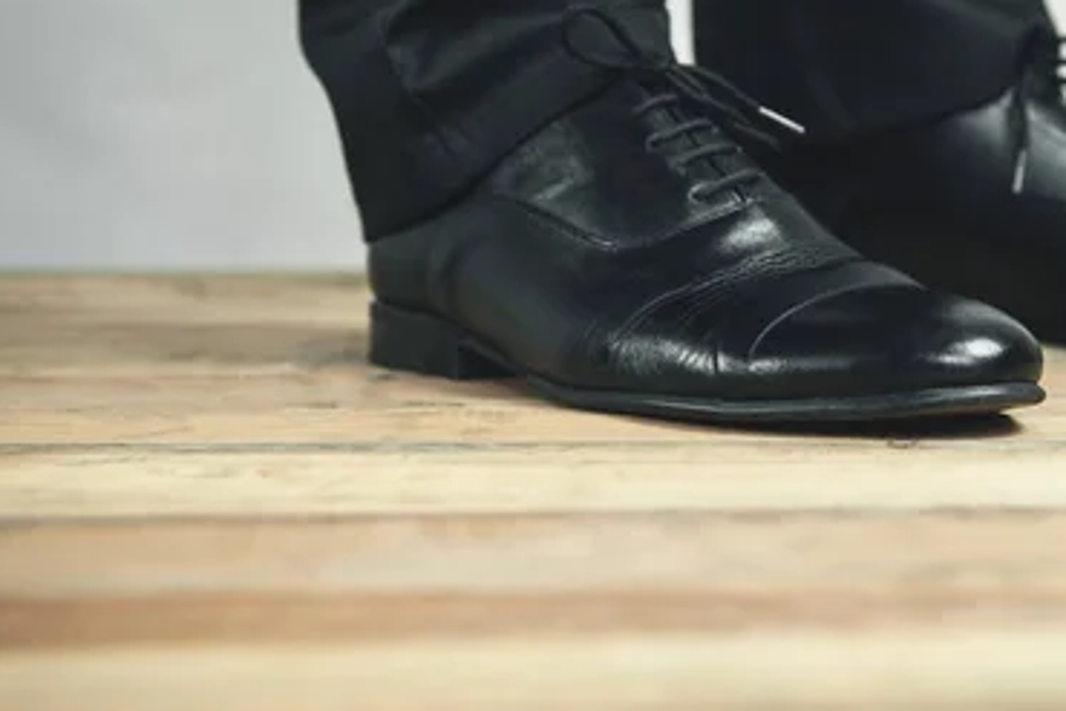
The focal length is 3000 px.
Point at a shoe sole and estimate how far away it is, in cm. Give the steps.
Location: (485, 361)
Edges: (370, 349), (1038, 401)
Size in the image = sqrt((1038 - 370)**2 + (401 - 349)**2) = 670 px
True size ~ 25.5 cm
Distance = focal length * true size / size in the image = 3000 * 25.5 / 670 = 114.2 cm
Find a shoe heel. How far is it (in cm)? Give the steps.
Location: (424, 346)
Edges: (370, 326), (508, 375)
Size in the image = sqrt((508 - 370)**2 + (375 - 326)**2) = 146 px
True size ~ 5.7 cm
Distance = focal length * true size / size in the image = 3000 * 5.7 / 146 = 117.1 cm
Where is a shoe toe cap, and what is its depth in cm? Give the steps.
Location: (894, 343)
Edges: (753, 343), (1038, 343)
Size in the image = 1038 - 753 = 285 px
True size ~ 9.5 cm
Distance = focal length * true size / size in the image = 3000 * 9.5 / 285 = 100.0 cm
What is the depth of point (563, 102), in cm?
109.0
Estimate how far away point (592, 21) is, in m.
1.106
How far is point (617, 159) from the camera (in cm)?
107.4
